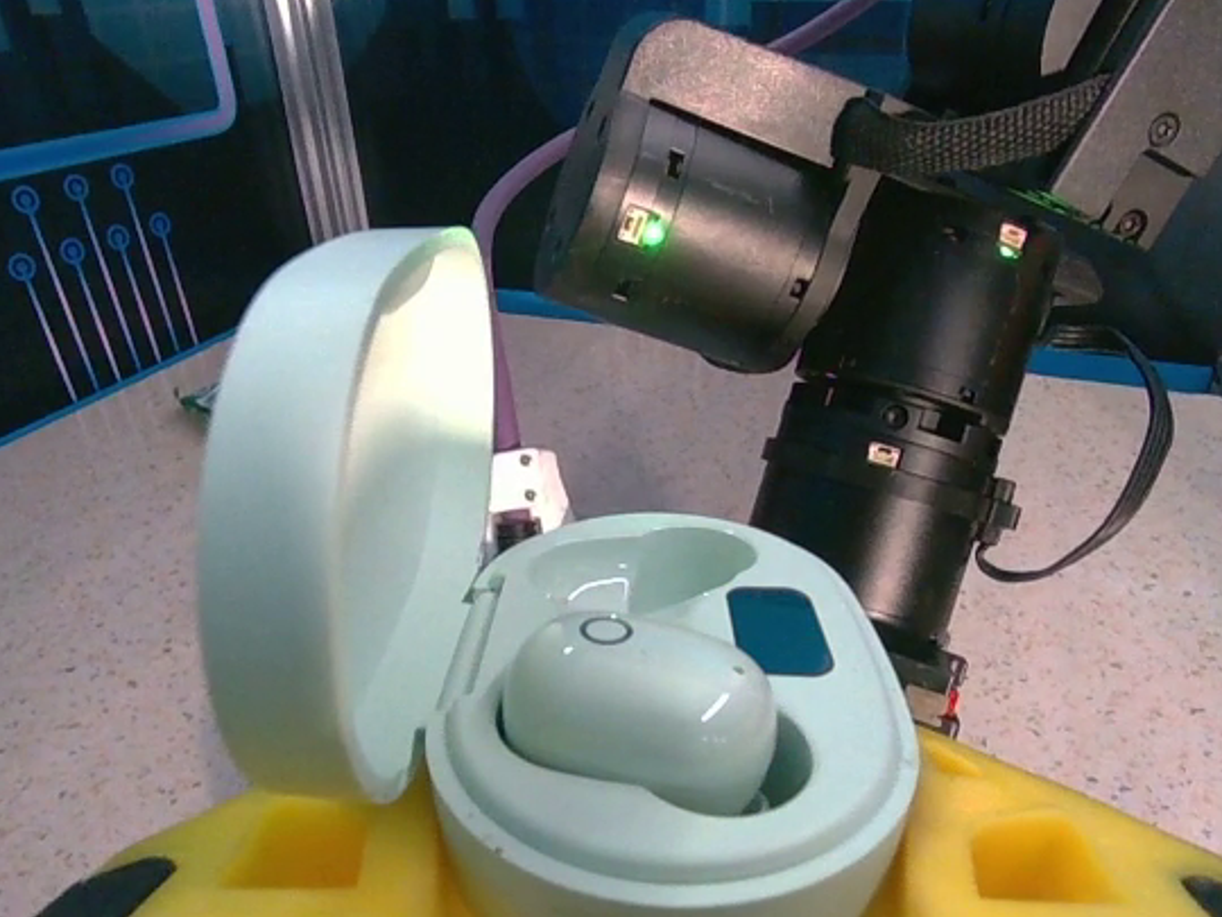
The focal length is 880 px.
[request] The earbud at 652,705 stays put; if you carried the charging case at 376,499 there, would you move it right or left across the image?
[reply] right
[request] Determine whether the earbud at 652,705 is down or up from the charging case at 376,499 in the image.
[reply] down
